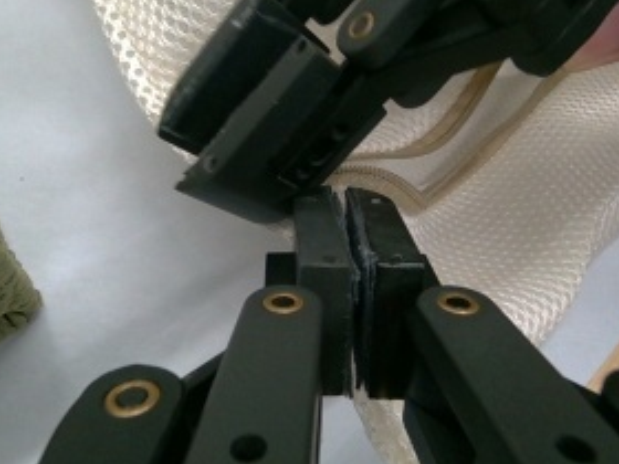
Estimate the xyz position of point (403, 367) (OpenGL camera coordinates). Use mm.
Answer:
(15, -22, -77)

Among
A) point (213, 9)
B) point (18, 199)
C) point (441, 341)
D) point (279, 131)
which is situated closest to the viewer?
point (441, 341)

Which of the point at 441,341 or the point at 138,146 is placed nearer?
the point at 441,341

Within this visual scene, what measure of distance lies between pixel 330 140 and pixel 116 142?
12.0 cm

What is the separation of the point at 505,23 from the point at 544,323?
0.428 feet

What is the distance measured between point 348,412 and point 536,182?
0.118 meters

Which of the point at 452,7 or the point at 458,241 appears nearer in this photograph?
the point at 452,7

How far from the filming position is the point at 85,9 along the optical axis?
0.207 meters

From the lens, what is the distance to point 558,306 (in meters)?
0.173

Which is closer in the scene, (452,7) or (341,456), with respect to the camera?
(452,7)

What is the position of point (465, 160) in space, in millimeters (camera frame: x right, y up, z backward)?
(63, 29, -196)

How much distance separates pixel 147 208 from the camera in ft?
0.573

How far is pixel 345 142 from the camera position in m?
0.096

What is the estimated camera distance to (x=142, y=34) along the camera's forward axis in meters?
0.138

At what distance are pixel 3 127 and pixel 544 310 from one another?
21.1cm

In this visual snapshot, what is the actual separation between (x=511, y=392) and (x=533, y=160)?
0.553 ft

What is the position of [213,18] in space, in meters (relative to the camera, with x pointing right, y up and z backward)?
(-0.027, 0.061, -0.133)

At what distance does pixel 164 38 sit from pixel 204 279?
0.261 feet

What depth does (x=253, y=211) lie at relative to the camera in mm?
100

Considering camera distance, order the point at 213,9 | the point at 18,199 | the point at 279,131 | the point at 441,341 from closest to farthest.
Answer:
the point at 441,341
the point at 279,131
the point at 213,9
the point at 18,199

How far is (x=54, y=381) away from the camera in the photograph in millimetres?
145

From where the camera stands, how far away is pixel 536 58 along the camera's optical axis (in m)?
0.079

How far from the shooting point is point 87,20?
0.205 metres
